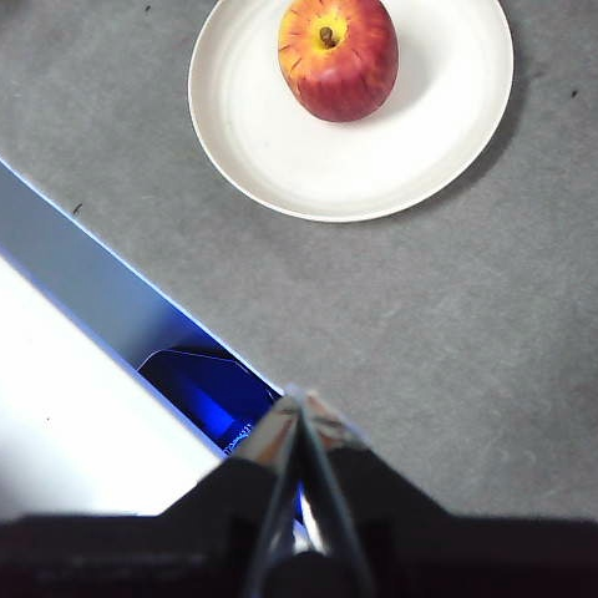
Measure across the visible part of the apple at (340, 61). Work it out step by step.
Actual size: about 6.8 cm
Endpoints: (278, 61), (398, 61)
Size in the image = 398 - 278 = 120 px
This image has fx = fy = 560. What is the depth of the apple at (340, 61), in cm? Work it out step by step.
Depth = focal length * actual size / size in the image = 560 * 6.8 / 120 = 31.7 cm
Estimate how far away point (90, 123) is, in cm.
40.0
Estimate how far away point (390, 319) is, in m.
0.335
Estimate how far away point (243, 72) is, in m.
0.381
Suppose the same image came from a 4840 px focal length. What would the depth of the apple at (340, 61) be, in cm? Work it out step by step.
Depth = focal length * actual size / size in the image = 4840 * 6.8 / 120 = 274.3 cm
